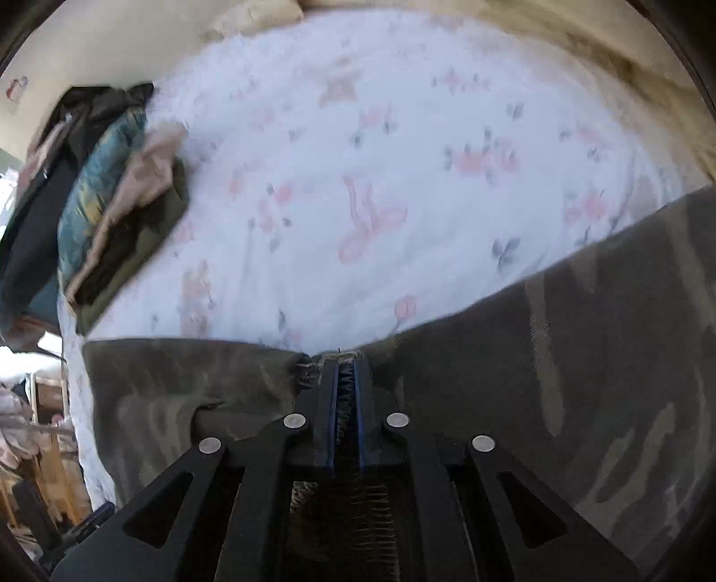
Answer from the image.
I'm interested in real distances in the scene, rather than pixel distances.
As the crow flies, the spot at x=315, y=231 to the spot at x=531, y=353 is 17.4 centimeters.
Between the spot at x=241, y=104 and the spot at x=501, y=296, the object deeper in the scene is the spot at x=241, y=104.
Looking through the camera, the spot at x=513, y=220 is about 15.6 centimeters away.
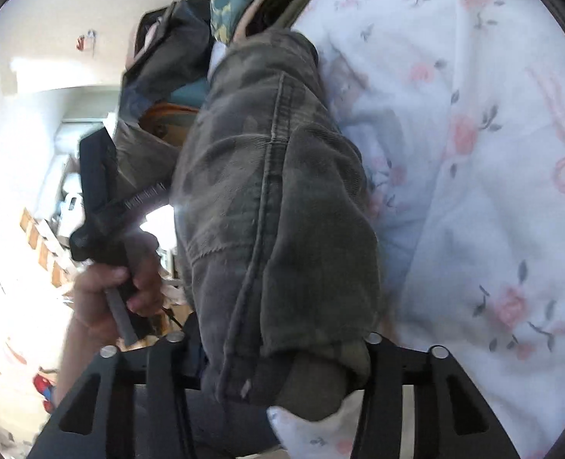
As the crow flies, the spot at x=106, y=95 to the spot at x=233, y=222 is 358.9 centimeters.
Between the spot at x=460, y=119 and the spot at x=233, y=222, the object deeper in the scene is the spot at x=460, y=119.
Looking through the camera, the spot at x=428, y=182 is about 13.5 centimeters away.
